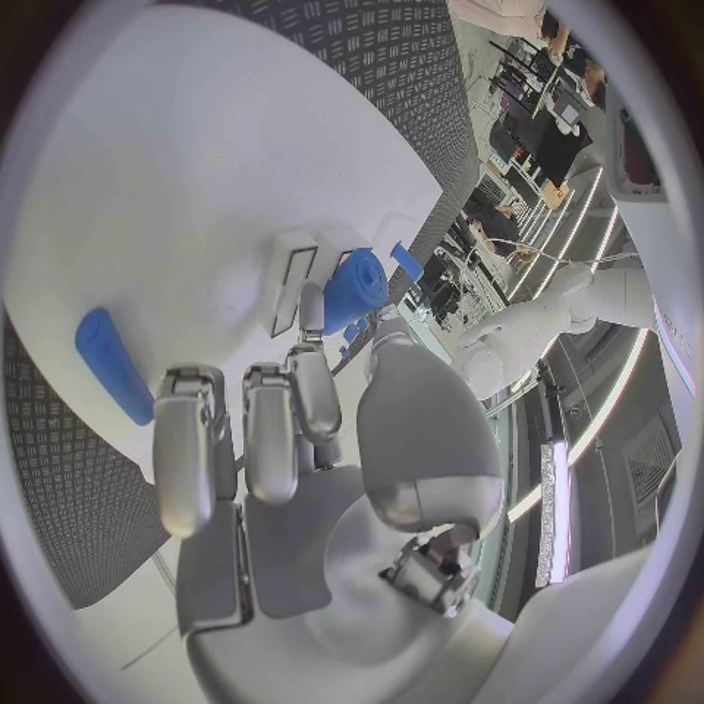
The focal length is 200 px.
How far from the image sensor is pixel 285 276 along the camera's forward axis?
93mm

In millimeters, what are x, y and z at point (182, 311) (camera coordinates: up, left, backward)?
(14, 70, -67)

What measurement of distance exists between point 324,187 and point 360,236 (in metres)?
0.05

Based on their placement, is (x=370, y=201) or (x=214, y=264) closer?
(x=214, y=264)

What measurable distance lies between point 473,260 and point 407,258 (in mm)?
665

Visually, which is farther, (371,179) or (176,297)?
(371,179)

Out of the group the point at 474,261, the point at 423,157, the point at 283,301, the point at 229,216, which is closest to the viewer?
the point at 229,216

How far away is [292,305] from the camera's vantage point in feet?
0.38

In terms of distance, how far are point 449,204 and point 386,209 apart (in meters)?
0.29

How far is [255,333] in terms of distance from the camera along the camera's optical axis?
0.12 metres

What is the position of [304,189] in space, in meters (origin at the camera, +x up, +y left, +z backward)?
(0.060, 0.019, -0.079)

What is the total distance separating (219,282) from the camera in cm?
7.5

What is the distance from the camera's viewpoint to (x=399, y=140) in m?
0.10

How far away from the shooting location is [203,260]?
62mm

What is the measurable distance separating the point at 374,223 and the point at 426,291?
6.142ft

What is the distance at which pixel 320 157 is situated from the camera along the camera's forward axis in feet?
0.24

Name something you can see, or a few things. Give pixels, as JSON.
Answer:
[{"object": "short cylinder", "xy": [113, 365]}]

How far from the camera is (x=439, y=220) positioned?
0.34m
